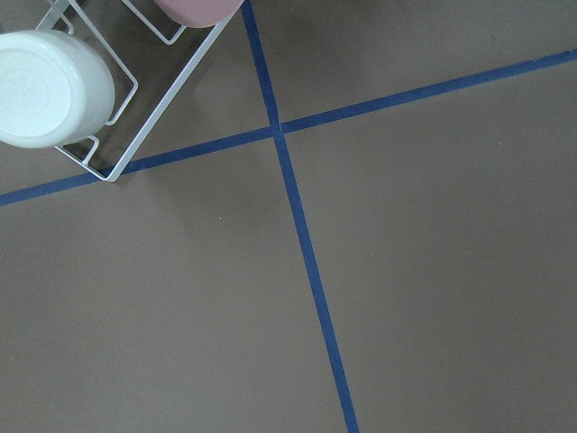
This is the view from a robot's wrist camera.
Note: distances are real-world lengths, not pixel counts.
Prompt: Quick check: how far is the spot at column 508, row 197 from the spot at column 146, row 373?
Response: 35.1 centimetres

Prompt: Please verify whether the lens is less than 90 centimetres from the spot at column 176, row 247. Yes or no?
Response: Yes

Prompt: the depth at the spot at column 146, row 373?
Response: 36.6 centimetres

Prompt: Tell me the distance from the viewpoint to the spot at column 330, row 384.
Response: 36.5 centimetres

Prompt: The spot at column 505, row 53 — depth?
Response: 36.7 centimetres

Prompt: What's the range from the camera to the spot at column 84, row 23?
Response: 36.7 centimetres

